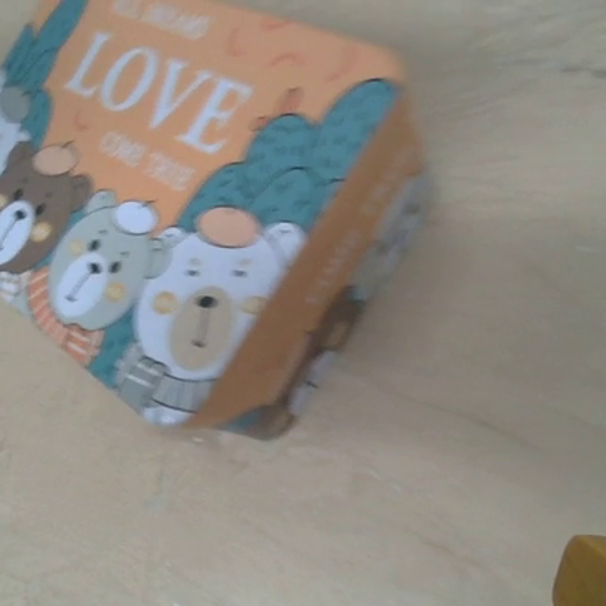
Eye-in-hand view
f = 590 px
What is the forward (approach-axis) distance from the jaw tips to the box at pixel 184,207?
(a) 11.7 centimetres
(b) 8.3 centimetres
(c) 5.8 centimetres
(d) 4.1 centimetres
(a)
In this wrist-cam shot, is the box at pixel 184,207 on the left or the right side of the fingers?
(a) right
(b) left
(b)
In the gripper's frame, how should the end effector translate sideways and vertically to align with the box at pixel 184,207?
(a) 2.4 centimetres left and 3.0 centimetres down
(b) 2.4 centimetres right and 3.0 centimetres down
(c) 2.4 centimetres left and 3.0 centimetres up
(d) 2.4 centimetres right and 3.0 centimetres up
(c)
